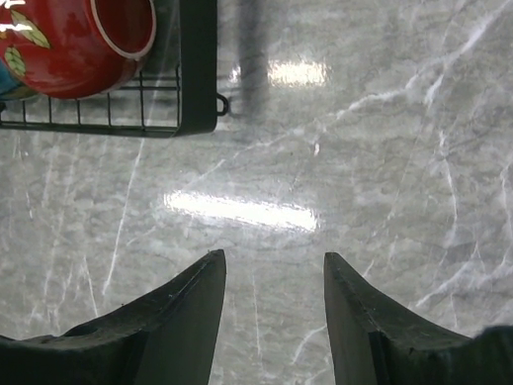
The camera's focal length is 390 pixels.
How far apart are the fingertips and the rack seen at (130, 107) (cm)? -> 27.4 centimeters
